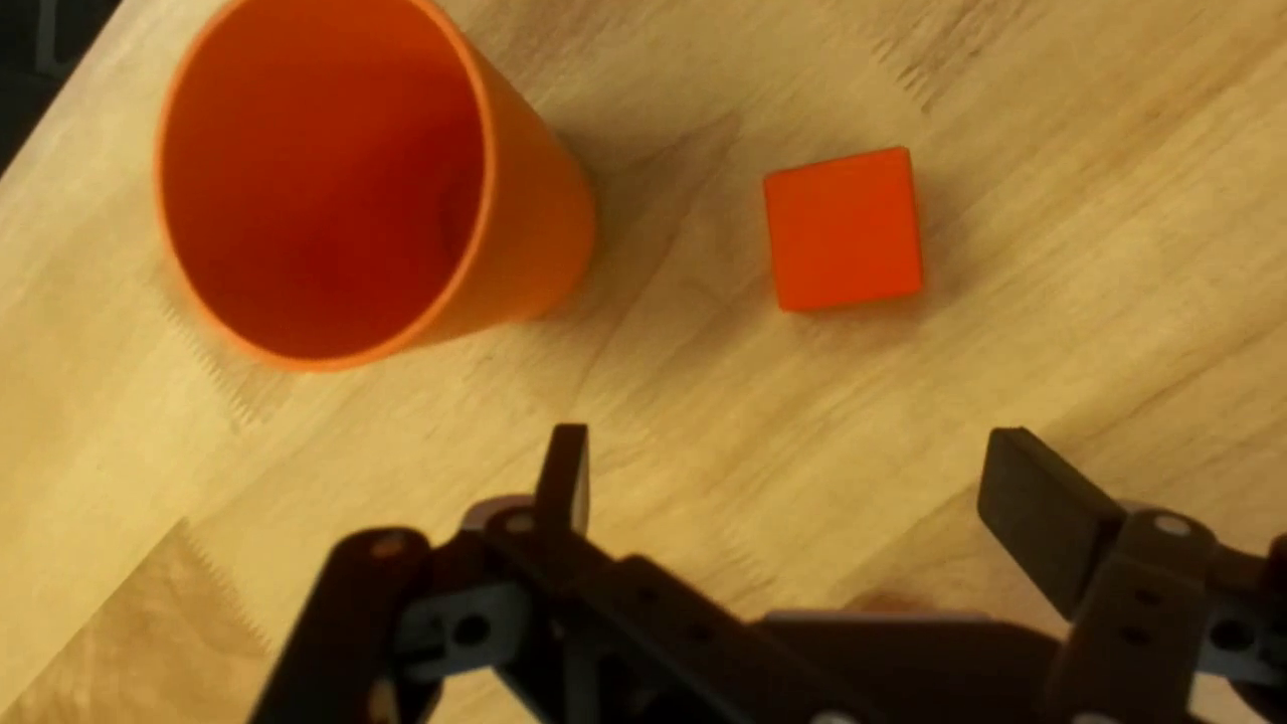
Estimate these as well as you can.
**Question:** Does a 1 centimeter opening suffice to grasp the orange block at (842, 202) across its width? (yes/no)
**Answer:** No

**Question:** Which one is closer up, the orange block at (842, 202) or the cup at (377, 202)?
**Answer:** Should be the orange block.

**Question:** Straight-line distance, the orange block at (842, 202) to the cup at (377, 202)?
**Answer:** I get 116 millimeters.

